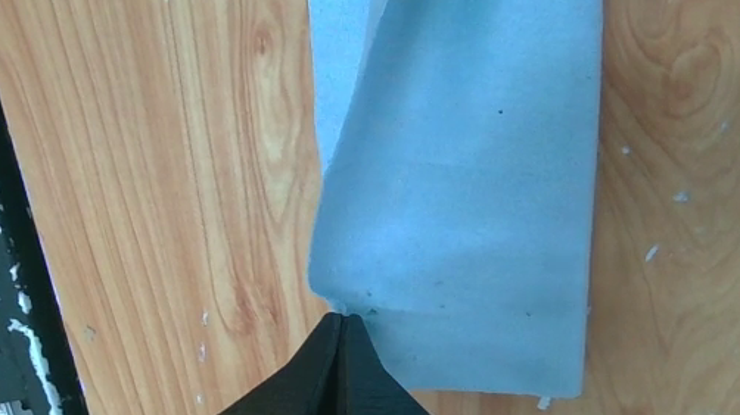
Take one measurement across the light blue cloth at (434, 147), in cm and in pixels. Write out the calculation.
True size ≈ 6.2 cm
Endpoints: (320, 147), (596, 147)
Size in pixels = 596 - 320 = 276 px
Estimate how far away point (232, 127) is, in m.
0.154
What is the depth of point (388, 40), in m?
0.135
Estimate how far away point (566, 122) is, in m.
0.133
